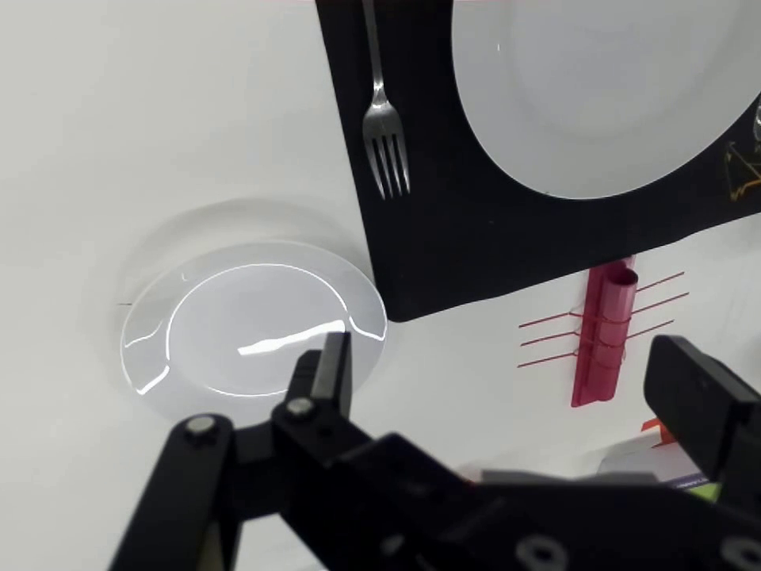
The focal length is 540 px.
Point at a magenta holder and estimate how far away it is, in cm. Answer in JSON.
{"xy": [605, 341], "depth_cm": 49.8}
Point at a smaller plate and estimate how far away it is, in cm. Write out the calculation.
Pixel: (248, 297)
Endpoints: (125, 375), (374, 289)
Size in pixels = sqrt((374 - 125)^2 + (375 - 289)^2) = 263 px
Real size ≈ 18.5 cm
Depth = focal length * real size / size in pixels = 540 * 18.5 / 263 = 38.0 cm
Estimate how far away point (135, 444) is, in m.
0.439
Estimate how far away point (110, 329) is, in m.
0.371
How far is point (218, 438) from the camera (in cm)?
10.4
